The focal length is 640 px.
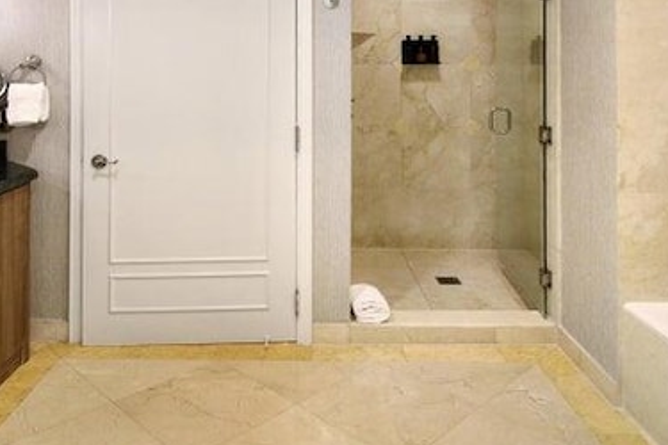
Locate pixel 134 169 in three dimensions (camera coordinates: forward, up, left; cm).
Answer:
(311, 26, 97)

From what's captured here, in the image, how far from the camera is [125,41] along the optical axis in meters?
3.03

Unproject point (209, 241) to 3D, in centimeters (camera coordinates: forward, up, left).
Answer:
(318, -9, 62)

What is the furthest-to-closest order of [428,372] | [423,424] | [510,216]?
[510,216], [428,372], [423,424]

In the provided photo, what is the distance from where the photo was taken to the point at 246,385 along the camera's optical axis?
2.77m

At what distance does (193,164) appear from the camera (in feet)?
10.2

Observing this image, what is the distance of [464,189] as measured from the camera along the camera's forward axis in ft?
16.1

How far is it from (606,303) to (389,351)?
1.02 metres

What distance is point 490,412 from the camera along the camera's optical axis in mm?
2543

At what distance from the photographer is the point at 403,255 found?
4799 mm

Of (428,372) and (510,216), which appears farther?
(510,216)

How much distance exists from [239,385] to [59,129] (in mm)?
1501

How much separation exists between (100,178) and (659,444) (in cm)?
261

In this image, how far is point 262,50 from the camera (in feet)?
10.1

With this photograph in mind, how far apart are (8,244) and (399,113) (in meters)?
2.97

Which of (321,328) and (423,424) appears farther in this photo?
(321,328)

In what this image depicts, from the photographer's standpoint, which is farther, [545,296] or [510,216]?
[510,216]

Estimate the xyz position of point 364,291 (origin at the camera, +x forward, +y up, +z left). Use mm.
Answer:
(3431, -362, -161)

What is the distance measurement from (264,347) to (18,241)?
123 centimetres

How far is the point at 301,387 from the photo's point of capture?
275 cm

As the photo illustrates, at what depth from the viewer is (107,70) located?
304cm

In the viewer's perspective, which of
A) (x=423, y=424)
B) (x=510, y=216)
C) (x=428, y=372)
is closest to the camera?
(x=423, y=424)

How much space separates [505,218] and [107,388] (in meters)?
3.04
